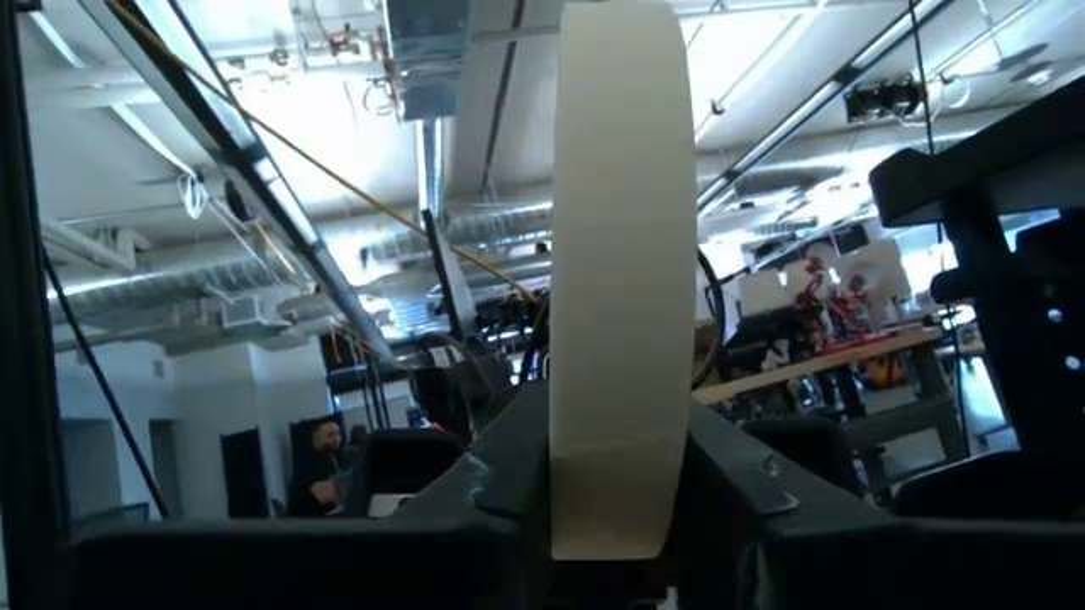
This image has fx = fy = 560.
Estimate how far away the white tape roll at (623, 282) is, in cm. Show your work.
True size ≈ 1.8 cm
Edges: (553, 280), (694, 283)
Size in pixels = √((694 - 553)² + (283 - 280)²) = 141 px
Depth = focal length × true size / size in pixels = 560 × 1.8 / 141 = 7.1 cm
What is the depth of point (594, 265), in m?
0.07
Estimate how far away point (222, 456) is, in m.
5.04
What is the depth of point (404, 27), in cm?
276.6
